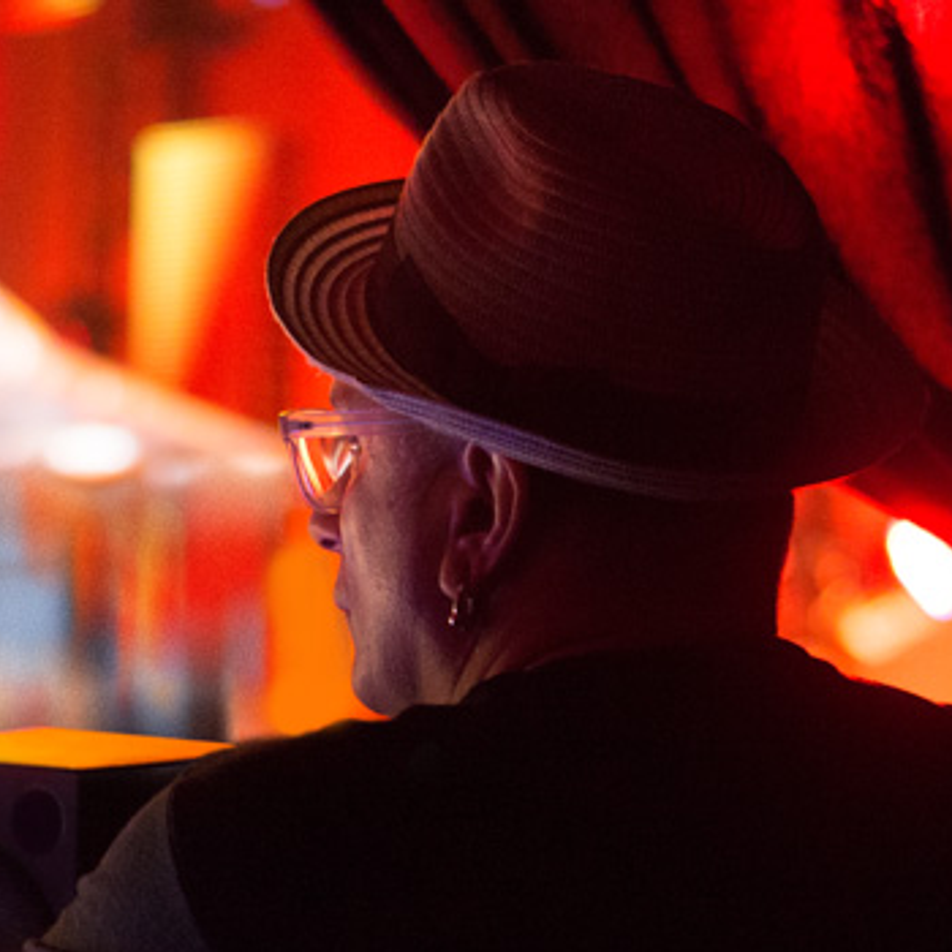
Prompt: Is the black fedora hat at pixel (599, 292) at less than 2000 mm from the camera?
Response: yes

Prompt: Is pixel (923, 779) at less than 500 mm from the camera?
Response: no

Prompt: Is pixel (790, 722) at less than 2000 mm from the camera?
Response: yes

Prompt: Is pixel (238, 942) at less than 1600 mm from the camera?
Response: yes

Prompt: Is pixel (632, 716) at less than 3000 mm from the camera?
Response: yes

